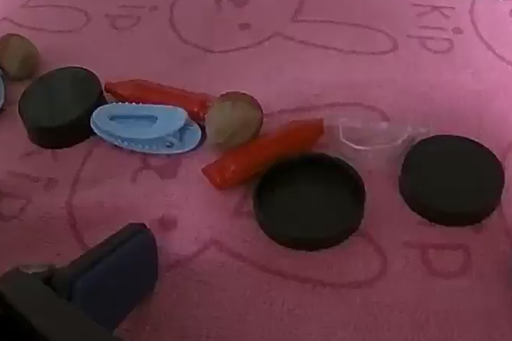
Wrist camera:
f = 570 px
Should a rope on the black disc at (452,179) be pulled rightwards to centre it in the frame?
no
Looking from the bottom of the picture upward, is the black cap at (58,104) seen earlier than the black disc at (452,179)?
no
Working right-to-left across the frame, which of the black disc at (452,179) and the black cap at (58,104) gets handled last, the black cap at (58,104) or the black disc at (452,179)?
the black cap
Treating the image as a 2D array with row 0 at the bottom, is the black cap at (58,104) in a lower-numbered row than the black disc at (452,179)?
no
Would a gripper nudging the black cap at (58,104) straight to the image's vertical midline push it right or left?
right
